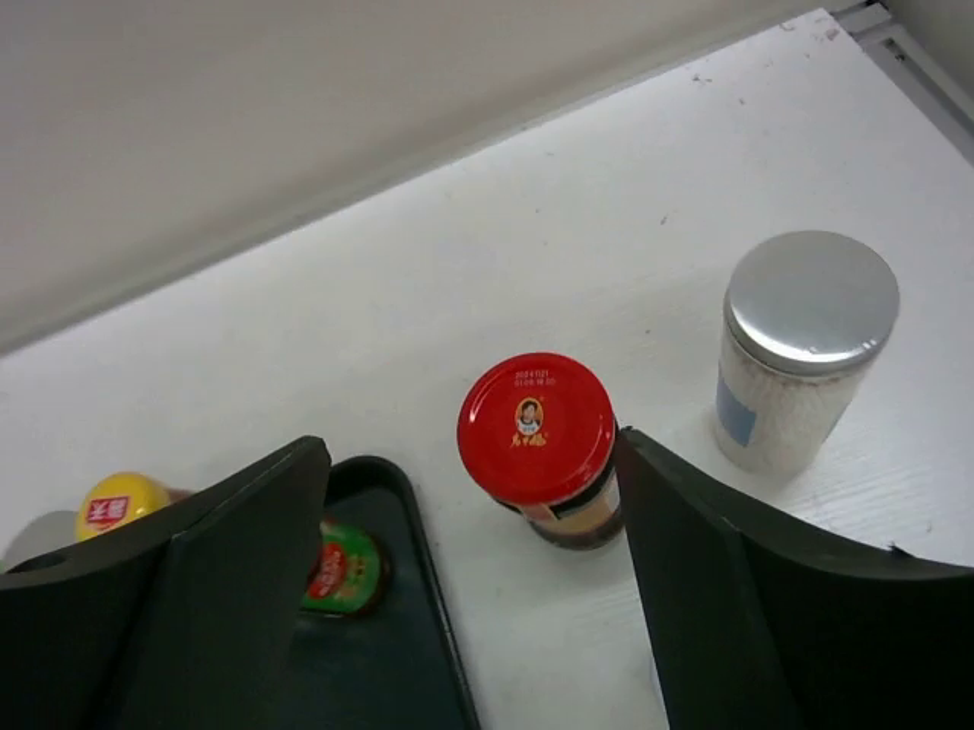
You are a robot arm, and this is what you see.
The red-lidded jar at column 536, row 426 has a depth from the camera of 9.7 in.
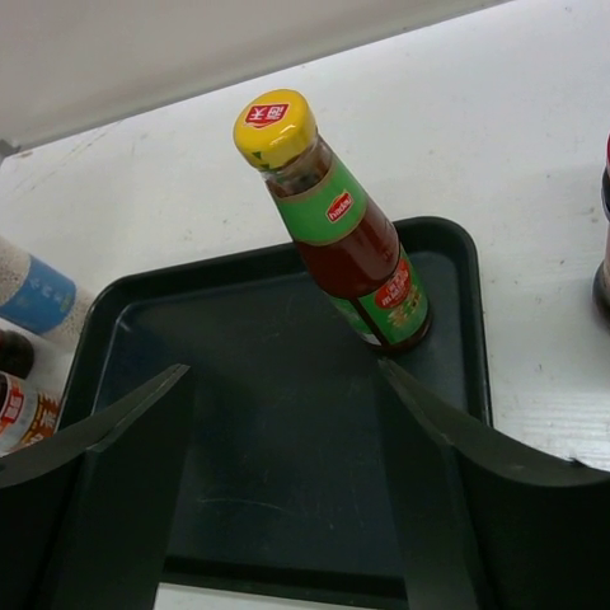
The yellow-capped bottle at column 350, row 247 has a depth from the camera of 9.5 in.
